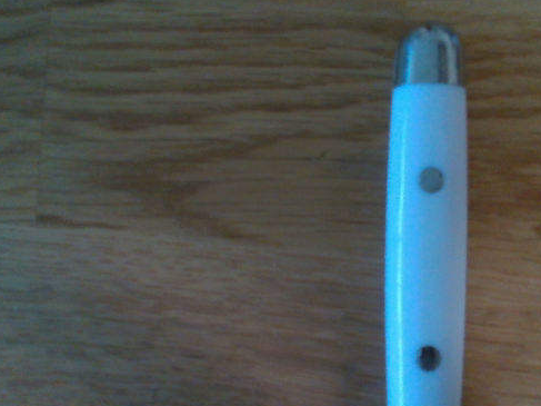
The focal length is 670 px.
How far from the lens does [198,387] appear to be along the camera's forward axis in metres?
0.149

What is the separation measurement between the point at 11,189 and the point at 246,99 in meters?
0.056

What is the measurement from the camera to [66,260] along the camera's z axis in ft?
0.499

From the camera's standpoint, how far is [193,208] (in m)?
0.151

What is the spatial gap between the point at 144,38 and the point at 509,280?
0.318 ft

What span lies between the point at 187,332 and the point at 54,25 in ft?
0.246

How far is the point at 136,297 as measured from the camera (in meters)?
0.151

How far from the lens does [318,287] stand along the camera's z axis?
149mm

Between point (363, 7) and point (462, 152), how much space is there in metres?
0.041

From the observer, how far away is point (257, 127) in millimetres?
151

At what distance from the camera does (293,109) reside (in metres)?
0.151

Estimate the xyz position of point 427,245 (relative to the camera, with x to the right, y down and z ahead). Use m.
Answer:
(0.031, 0.008, 0.133)

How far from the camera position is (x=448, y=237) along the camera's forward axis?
13.3 cm

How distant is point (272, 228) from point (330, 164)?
1.9 centimetres

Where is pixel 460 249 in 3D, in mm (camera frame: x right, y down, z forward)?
(38, 9, 134)

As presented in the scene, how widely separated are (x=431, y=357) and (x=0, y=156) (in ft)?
0.338

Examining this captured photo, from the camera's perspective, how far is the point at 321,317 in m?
0.148

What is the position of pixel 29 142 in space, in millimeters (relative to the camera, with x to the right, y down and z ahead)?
(-54, -13, 154)
